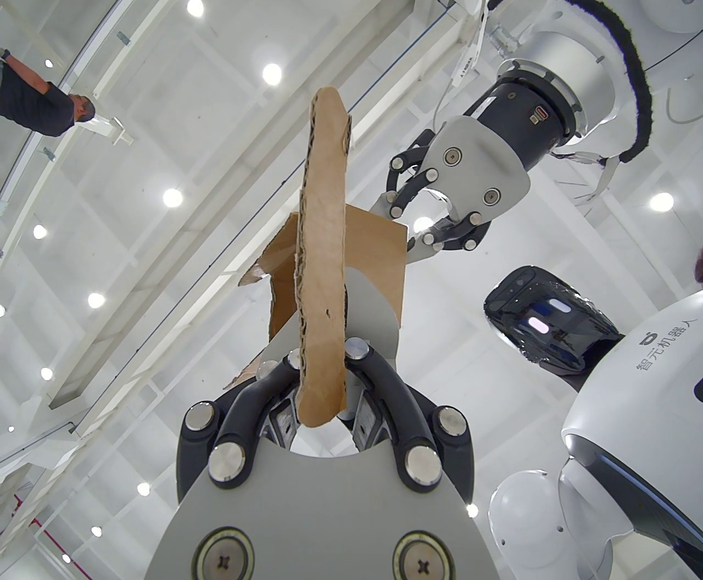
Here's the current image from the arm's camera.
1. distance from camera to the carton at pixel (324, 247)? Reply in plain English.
Approximately 0.3 feet.
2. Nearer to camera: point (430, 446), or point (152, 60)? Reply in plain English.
I'd say point (430, 446).
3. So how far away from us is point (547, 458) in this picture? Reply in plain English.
That's 13.2 feet.
